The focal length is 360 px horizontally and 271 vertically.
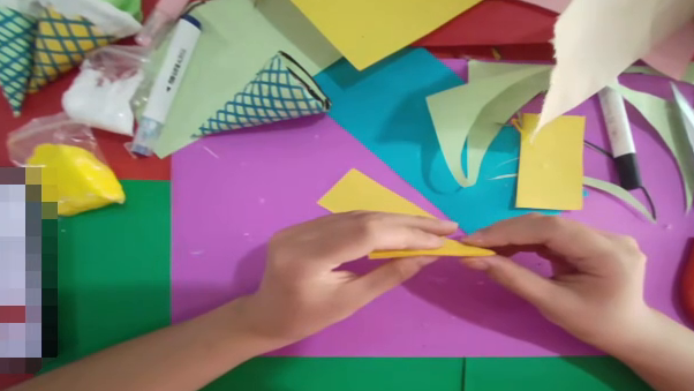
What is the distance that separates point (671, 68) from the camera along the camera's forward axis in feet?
0.807

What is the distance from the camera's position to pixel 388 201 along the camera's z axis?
24.4 cm

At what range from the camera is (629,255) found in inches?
5.34

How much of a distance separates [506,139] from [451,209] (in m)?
0.072

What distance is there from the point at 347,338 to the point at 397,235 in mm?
123

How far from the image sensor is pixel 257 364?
21.6 cm

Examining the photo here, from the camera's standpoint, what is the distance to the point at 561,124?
235 mm

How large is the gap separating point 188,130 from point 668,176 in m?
0.326

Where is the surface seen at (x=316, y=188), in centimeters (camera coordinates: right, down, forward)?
(-2.0, -0.4, 25.5)

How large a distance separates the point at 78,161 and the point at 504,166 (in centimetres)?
26.5

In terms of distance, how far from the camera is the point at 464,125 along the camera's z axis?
8.95 inches

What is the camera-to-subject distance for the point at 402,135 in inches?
10.07

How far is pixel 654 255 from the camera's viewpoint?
0.691ft

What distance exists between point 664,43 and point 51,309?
0.466 m

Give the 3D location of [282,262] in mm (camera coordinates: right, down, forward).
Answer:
(-28, 39, 159)

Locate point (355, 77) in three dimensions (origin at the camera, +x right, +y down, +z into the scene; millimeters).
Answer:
(8, -102, 272)

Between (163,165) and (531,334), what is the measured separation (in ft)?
0.950

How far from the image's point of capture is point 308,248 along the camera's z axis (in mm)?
155
